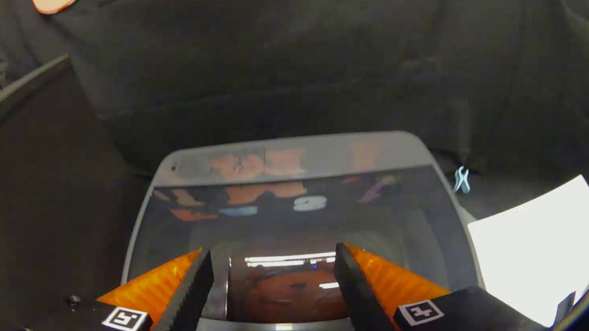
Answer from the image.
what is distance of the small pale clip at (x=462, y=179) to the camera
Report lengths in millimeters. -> I'd estimate 837 mm.
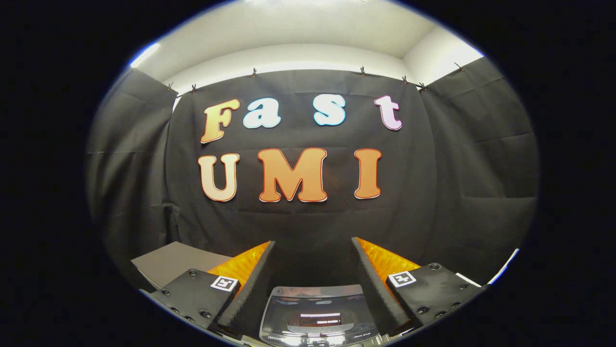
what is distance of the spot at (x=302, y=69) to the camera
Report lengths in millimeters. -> I'd estimate 793 mm.
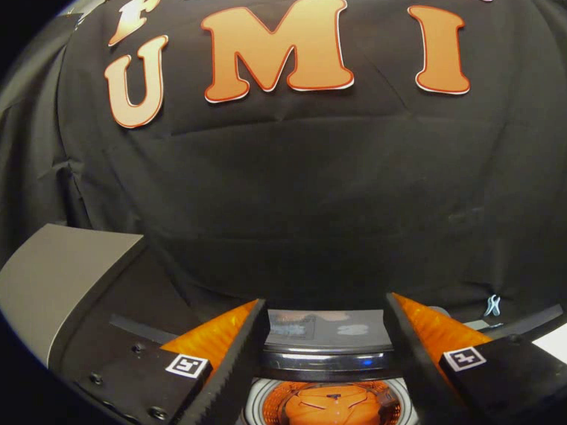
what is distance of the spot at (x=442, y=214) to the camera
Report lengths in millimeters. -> I'd estimate 536 mm.
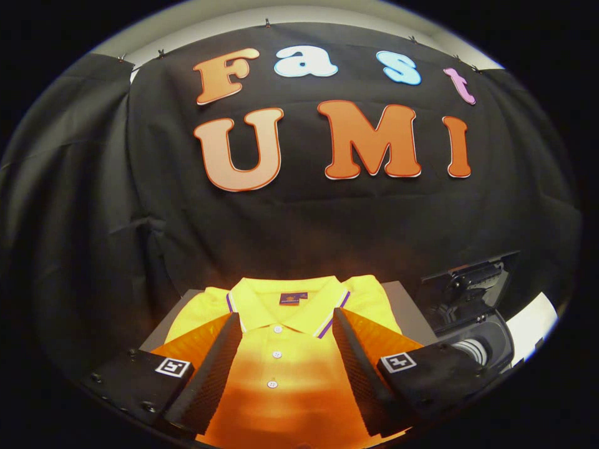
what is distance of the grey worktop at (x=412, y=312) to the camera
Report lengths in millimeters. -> I'd estimate 242 mm.
